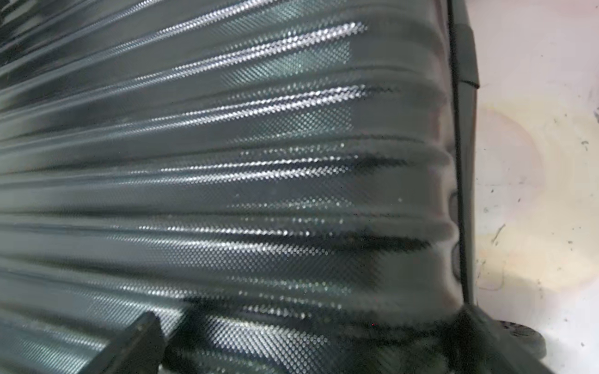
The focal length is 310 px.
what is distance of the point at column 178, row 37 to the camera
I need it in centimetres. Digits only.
12.4
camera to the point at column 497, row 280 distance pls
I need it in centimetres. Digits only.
25.7
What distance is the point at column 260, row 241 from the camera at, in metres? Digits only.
0.106
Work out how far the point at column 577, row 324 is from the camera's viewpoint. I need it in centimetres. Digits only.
23.4
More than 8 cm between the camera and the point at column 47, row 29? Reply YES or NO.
YES.
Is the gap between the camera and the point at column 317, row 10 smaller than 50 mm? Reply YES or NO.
NO.
